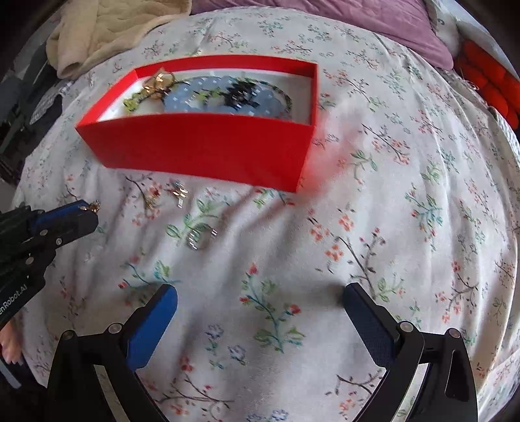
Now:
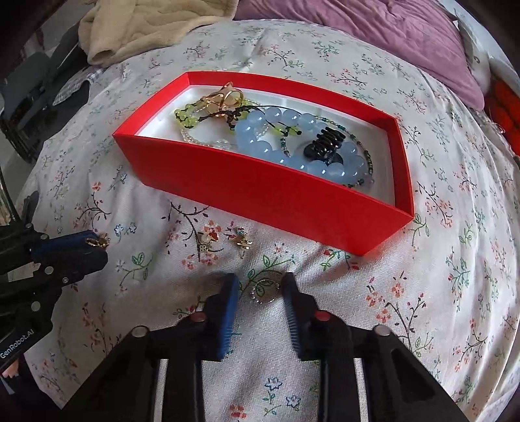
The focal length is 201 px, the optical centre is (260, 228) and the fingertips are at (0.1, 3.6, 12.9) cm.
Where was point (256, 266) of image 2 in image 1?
[191, 212]
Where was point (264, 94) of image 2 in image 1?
[195, 71]
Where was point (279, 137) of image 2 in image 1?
[202, 101]
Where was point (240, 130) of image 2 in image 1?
[168, 101]
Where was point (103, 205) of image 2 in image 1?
[74, 191]
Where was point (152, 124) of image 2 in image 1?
[107, 114]
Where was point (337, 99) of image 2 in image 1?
[262, 61]
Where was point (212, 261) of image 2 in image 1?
[155, 215]
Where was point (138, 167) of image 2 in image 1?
[98, 152]
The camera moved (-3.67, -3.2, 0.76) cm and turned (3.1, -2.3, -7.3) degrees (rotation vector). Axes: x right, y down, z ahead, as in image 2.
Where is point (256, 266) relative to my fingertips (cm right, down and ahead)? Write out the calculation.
Match in image 1: (191, 212)
Lens distortion: small
Corrected for the turn = (191, 212) rotated by (-3.1, 2.3, 7.3) degrees = (202, 215)
Disparity in x = 202 - 256 = -54 px
Pixels from centre = 202 - 260 = -58 px
Depth = (focal length * move right - pixels from centre * move ahead) / disparity = (201 * (-3.67) - (-58) * 0.76) / (-54) = (-737.67 - (-44.08)) / (-54) = -693.59 / (-54) = 12.8 cm
Right of the camera = (x - centre x) * depth / focal length = (256 - 260) * 12.8 / 201 = -0.3 cm
Down from the camera = (y - centre y) * depth / focal length = (266 - 228) * 12.8 / 201 = 2.4 cm
Offset = (right, down, depth) - fingertips = (-0.3, 2.4, 12.8) - (0.1, 3.6, 12.9) = (-0.4, -1.2, -0.1) cm
Would the fingertips close on that exact spot? maybe
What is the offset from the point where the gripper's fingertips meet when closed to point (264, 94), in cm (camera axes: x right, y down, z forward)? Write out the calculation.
Match in image 1: (195, 71)
Lens distortion: too large to triangulate
Depth by eye ≈ 13.1 cm
Right of the camera ≈ 0.3 cm
Down from the camera ≈ -10.5 cm
Offset = (right, down, depth) - fingertips = (0.3, -10.5, 13.1) - (0.1, 3.6, 12.9) = (0.2, -14.1, 0.2) cm
Would the fingertips close on that exact spot? no
